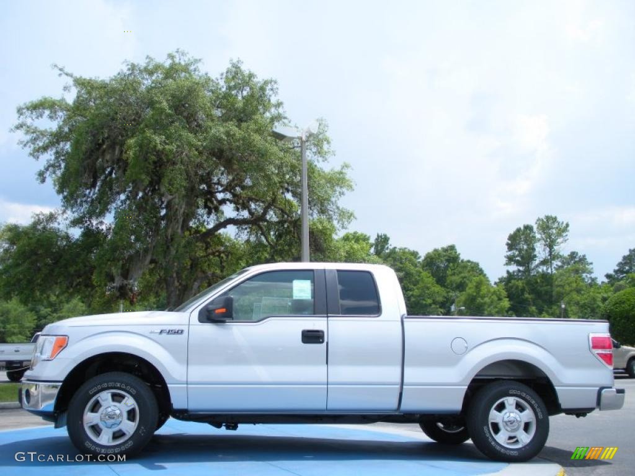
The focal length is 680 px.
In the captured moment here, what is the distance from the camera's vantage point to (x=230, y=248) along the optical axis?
25.8 metres

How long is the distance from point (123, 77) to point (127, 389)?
16.0m

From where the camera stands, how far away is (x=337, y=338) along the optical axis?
680 centimetres

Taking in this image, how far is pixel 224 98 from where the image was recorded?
2144 centimetres

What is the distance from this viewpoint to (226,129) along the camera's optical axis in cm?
1959

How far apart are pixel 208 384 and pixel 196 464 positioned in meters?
0.77

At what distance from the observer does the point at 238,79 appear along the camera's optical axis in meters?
21.8

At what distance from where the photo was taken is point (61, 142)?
2167 centimetres

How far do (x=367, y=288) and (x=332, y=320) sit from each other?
582mm

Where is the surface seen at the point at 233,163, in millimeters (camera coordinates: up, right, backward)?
(2251, -2531, -20594)

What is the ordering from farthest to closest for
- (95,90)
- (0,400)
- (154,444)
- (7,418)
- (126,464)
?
(95,90), (0,400), (7,418), (154,444), (126,464)

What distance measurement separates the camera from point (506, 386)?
23.2ft

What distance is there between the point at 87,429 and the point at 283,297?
7.45 ft

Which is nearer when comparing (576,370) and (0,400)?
(576,370)

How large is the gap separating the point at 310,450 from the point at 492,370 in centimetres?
218

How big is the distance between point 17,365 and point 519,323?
26.4m

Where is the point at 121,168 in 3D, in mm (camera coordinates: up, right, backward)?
(2078, -5898, -20547)

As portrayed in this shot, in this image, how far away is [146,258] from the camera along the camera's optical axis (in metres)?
20.6

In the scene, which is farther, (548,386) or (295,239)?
(295,239)

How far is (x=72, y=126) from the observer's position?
2139 cm

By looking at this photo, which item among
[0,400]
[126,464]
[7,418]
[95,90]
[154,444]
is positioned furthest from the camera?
[95,90]

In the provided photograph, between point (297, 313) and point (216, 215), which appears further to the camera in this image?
point (216, 215)

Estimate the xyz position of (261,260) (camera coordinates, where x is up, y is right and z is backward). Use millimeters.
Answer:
(-765, -1949, -23750)
